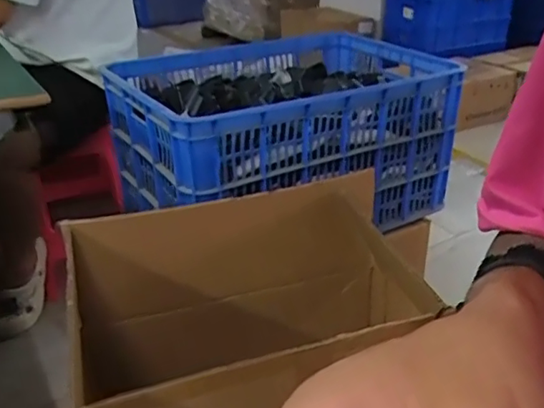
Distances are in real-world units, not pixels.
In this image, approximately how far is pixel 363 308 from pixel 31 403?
2.679 ft

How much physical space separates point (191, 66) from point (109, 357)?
57.3 centimetres

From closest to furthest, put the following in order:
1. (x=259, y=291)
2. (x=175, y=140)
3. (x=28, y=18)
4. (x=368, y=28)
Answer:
(x=175, y=140) < (x=259, y=291) < (x=28, y=18) < (x=368, y=28)

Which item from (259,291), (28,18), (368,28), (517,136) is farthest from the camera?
(368,28)

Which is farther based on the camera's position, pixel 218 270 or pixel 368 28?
pixel 368 28

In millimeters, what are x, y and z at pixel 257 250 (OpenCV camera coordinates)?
(-22, 71, 878)

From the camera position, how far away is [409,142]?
1011mm

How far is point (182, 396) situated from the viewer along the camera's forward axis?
0.528 metres

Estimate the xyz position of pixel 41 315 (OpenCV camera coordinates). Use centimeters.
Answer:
(-61.0, 29.5, 154.4)

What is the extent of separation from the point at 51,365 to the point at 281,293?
0.714 meters

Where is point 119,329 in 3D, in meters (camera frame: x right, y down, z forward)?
(-0.236, 0.195, 0.894)

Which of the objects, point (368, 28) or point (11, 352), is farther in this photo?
point (368, 28)

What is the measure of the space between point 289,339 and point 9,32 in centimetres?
109.4

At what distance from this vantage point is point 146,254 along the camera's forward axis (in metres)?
0.834

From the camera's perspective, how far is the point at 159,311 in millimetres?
895

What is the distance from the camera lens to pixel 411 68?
1096 mm

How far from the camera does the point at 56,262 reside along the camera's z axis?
1496mm

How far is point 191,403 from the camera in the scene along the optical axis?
1.760 ft

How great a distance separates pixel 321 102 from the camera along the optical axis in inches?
34.53

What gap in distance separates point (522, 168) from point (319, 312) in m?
0.656

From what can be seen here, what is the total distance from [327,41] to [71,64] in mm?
645

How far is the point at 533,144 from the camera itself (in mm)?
333
